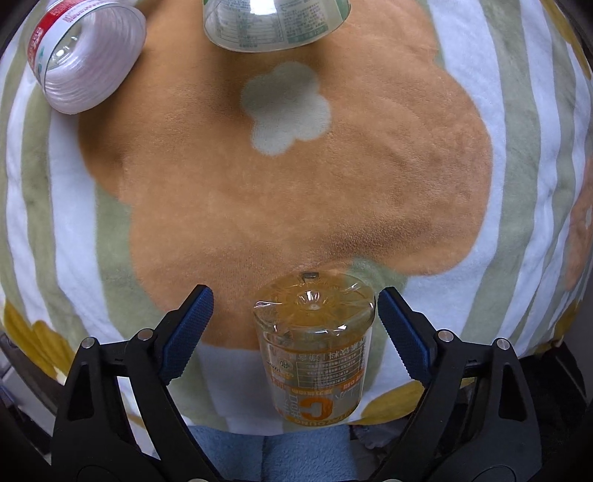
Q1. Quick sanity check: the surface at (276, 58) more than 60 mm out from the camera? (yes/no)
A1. yes

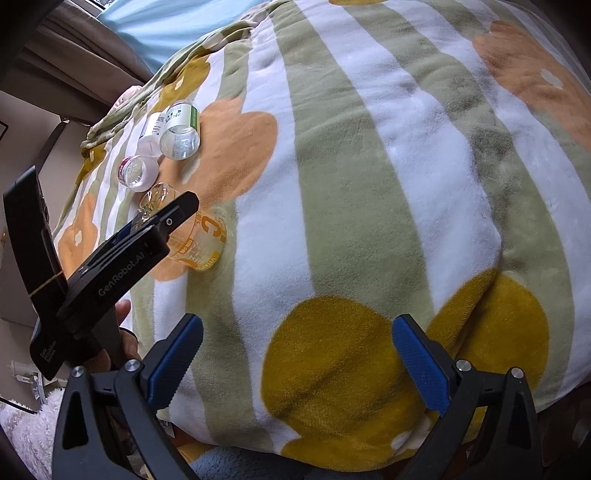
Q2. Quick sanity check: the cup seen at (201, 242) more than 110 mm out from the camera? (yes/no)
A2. yes

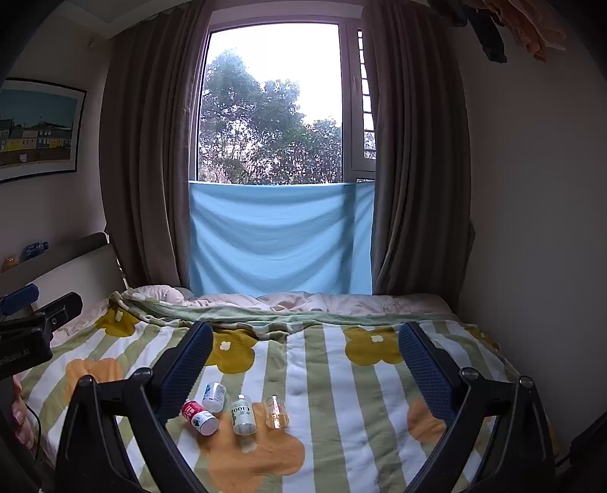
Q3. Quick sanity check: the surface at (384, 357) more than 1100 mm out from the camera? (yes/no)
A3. no

